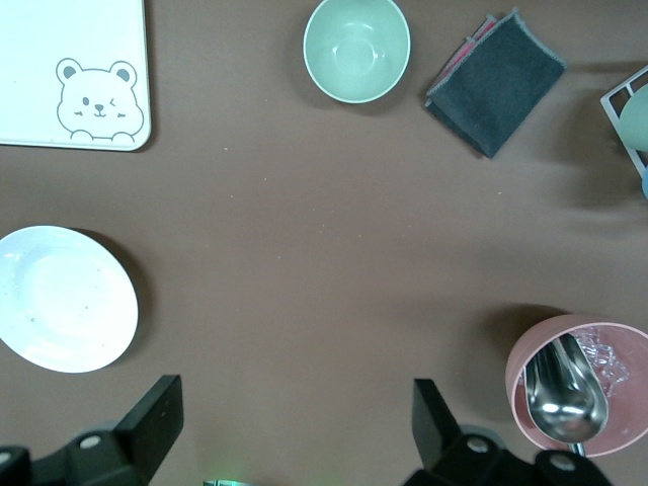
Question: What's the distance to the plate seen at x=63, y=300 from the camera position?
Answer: 0.583 meters.

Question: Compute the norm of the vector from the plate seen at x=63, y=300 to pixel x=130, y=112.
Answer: It's about 0.300 meters.

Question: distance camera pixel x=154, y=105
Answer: Looks like 0.513 meters.

